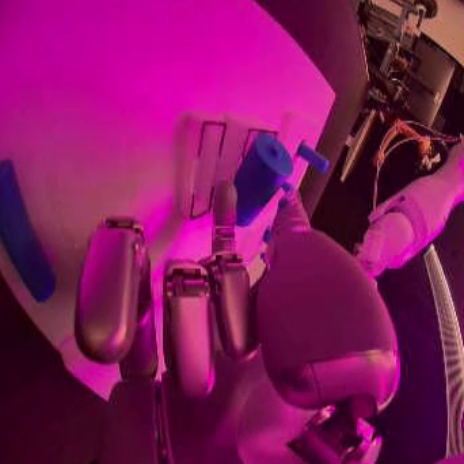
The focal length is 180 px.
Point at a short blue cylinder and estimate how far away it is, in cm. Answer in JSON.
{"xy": [266, 166], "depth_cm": 11.2}
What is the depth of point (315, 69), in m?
0.169
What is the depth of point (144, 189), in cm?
9.2
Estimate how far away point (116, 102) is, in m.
0.057
